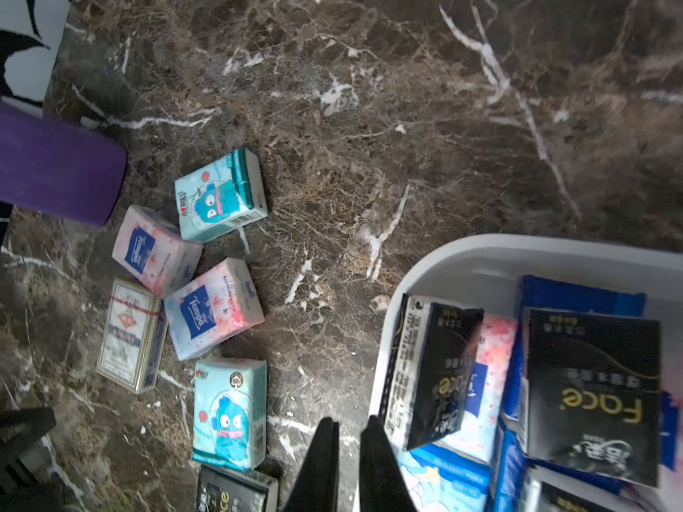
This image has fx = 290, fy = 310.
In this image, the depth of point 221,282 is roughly 224 millimetres.
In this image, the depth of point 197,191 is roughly 239 millimetres.
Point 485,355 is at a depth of 153 millimetres.
